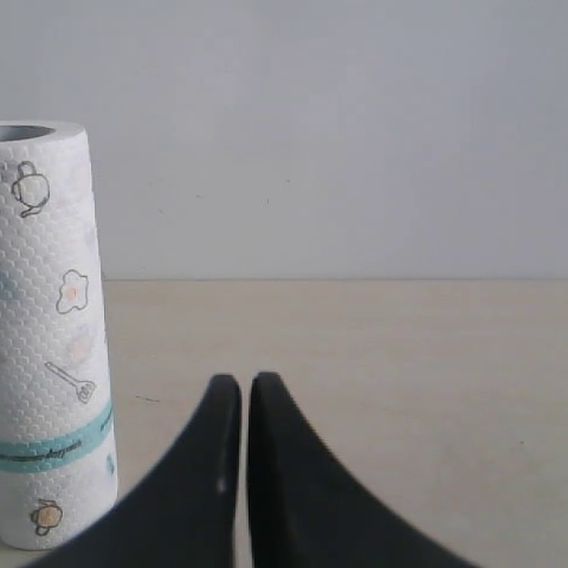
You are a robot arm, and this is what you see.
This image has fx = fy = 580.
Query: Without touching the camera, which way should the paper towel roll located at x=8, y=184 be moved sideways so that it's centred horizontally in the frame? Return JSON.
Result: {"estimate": "right"}
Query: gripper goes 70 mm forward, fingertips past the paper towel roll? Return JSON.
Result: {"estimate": false}
